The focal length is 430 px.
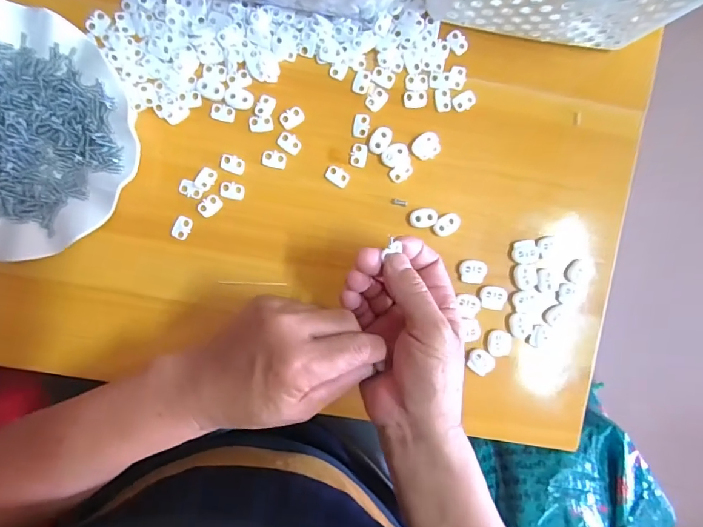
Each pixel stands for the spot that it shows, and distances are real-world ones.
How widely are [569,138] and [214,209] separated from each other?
30.6cm

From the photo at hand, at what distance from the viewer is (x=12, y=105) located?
32.6cm

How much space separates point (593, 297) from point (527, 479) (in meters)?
0.37

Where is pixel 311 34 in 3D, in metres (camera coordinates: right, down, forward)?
(-0.032, -0.183, 0.359)

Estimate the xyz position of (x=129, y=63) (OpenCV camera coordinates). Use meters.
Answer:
(-0.175, -0.157, 0.346)

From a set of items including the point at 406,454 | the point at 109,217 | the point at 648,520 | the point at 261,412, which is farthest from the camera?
the point at 648,520

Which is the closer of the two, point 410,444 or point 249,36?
point 410,444

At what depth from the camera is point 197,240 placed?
35.4 centimetres

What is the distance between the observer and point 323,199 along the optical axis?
1.197 feet

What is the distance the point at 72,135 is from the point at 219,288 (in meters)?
0.16

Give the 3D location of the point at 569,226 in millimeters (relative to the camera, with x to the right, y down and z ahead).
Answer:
(185, -31, 379)

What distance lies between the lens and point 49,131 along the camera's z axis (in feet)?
1.08

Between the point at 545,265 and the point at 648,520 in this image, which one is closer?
the point at 545,265

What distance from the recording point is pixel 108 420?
26.0 centimetres

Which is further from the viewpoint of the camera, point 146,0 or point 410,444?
point 146,0

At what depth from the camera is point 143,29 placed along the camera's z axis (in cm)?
34.8

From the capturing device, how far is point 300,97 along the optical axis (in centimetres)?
36.2

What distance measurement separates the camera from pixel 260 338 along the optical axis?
253 millimetres

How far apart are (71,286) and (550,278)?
395 millimetres

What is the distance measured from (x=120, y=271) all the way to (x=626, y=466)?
2.440 feet

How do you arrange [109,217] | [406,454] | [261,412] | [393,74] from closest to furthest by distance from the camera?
[261,412]
[406,454]
[109,217]
[393,74]

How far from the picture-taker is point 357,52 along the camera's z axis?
36.4 centimetres

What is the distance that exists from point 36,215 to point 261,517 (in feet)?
0.91
